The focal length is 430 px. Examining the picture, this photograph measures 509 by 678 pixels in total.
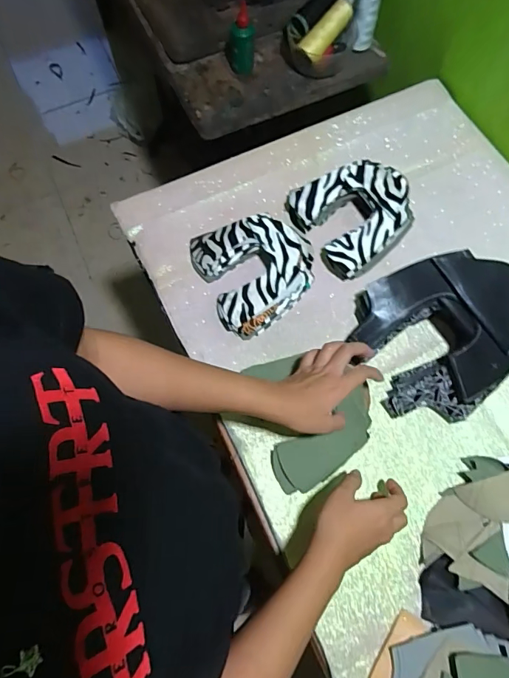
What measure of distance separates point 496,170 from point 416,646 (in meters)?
0.676

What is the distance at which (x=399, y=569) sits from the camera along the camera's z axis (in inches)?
20.12

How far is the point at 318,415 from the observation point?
0.470 metres

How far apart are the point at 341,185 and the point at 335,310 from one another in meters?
0.186

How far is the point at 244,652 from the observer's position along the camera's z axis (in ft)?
1.143

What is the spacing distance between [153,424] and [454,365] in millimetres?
396

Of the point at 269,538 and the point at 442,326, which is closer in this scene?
the point at 269,538

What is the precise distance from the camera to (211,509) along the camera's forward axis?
543 millimetres

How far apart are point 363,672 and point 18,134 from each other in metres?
2.075

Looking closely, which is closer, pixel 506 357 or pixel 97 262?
pixel 506 357

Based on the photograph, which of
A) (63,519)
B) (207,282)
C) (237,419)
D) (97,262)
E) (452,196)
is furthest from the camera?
(97,262)

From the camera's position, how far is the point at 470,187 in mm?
695

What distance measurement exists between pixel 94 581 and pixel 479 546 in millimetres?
458

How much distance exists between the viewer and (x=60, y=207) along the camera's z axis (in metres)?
1.550

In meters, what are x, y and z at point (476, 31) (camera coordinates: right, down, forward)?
(0.347, -0.482, 0.672)

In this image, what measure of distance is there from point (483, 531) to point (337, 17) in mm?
822

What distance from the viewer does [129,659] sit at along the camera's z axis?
0.184 meters

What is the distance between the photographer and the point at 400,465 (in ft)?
1.810

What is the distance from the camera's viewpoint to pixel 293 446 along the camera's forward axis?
553 millimetres

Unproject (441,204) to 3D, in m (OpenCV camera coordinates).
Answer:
(0.303, -0.219, 0.700)

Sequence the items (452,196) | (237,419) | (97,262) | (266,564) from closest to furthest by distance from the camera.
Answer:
(266,564), (237,419), (452,196), (97,262)

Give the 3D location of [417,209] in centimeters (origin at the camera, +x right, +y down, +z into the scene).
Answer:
(26.4, -21.1, 70.2)

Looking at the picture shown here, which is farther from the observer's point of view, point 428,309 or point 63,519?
point 428,309
